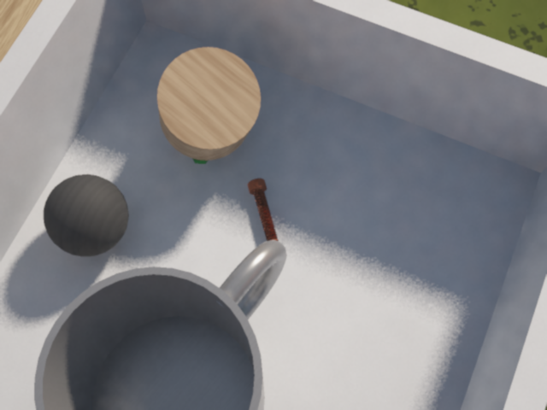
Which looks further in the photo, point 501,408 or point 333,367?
point 333,367

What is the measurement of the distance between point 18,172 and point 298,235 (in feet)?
0.46

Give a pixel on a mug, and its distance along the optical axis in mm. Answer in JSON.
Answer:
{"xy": [161, 341], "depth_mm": 337}

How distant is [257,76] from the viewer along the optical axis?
1.289ft

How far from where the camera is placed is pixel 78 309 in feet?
0.88

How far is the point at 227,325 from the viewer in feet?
1.03

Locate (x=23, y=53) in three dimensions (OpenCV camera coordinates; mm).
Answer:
(-110, -67, 314)

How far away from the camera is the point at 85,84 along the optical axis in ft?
1.20

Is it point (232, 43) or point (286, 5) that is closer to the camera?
point (286, 5)

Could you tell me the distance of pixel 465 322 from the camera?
0.34 metres

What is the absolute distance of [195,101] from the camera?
0.33m

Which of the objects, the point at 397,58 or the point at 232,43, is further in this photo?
the point at 232,43

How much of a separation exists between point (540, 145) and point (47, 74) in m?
0.24

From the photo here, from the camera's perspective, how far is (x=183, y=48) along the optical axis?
39.9 centimetres

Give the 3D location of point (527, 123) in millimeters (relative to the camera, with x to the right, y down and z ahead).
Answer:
(121, -39, 339)

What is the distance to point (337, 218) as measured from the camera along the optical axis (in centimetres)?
36.4

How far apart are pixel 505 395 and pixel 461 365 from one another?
72mm

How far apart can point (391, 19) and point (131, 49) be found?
154mm

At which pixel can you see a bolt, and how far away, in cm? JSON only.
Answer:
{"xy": [262, 207], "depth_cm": 35.8}
